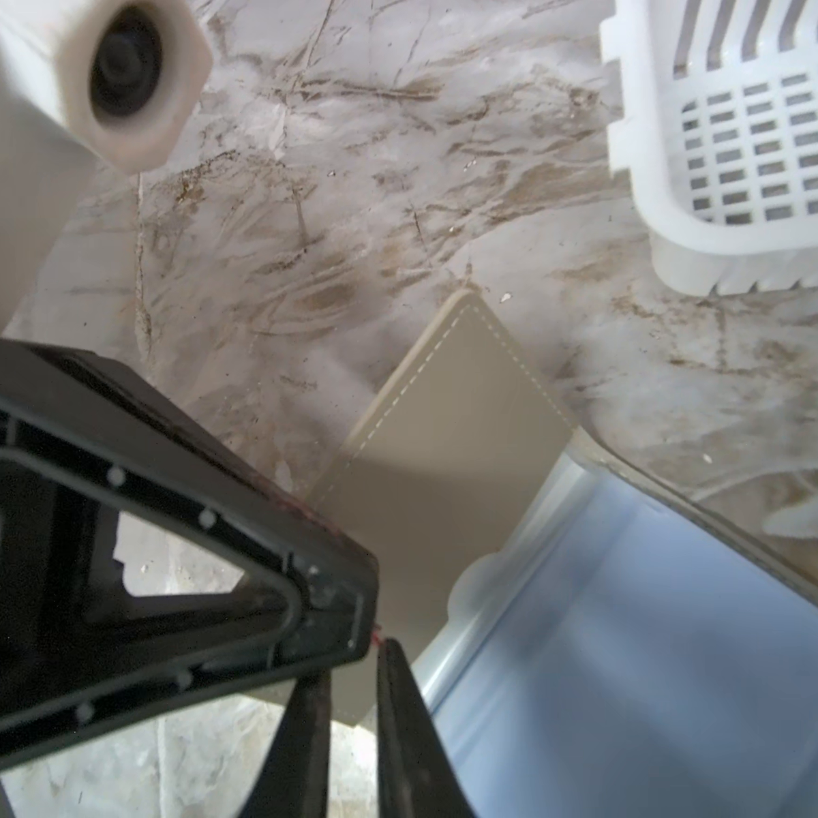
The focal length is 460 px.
- Should the gripper go up or down in the onboard camera view so it's aimed squarely at the white basket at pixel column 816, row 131?
- up
- Test item: indicate whether the white basket is located left or right of the gripper.
- right
- what depth is the white basket at
- roughly 138 mm
